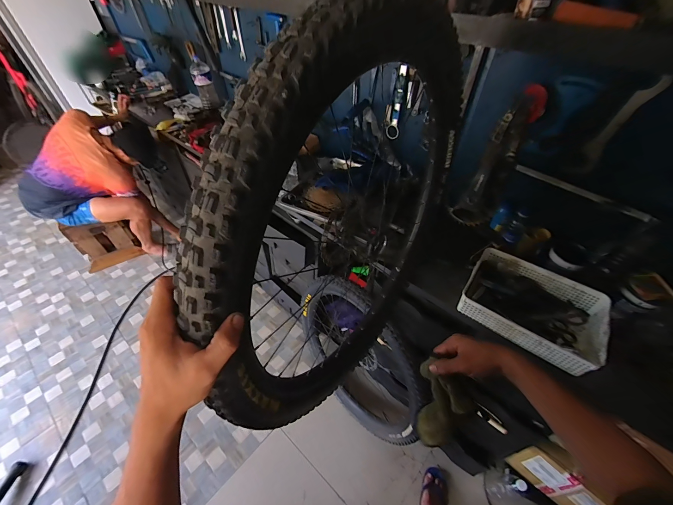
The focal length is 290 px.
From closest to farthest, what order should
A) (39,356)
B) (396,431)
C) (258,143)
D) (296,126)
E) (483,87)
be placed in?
1. (258,143)
2. (296,126)
3. (483,87)
4. (396,431)
5. (39,356)

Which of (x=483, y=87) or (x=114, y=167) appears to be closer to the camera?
(x=483, y=87)

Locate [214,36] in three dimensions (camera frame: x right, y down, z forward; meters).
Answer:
(-0.632, -1.115, 1.501)

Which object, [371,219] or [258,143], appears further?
[371,219]

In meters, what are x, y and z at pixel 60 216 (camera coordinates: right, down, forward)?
(-1.559, -0.203, 1.641)

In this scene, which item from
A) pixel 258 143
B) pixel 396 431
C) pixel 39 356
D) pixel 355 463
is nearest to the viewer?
pixel 258 143

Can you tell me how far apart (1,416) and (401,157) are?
218.0 cm

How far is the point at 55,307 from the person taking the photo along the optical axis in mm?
1807

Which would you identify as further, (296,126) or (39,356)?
(39,356)

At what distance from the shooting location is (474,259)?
95.4cm

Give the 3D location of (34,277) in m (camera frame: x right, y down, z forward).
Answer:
(-2.033, 0.170, 1.954)

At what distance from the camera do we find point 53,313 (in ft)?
5.850

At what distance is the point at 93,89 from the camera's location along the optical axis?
2098mm

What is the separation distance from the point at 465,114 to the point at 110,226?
7.175 ft

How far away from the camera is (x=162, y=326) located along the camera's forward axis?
10.60 inches

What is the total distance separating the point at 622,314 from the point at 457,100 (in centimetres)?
80.1

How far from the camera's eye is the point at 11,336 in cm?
167.2

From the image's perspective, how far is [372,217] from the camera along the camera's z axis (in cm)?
129.8

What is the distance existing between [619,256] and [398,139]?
0.761 metres

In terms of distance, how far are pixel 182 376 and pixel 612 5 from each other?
3.007 ft

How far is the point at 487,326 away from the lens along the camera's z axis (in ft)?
2.538

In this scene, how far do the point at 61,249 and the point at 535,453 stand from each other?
3.009 meters

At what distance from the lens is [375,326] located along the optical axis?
2.589ft
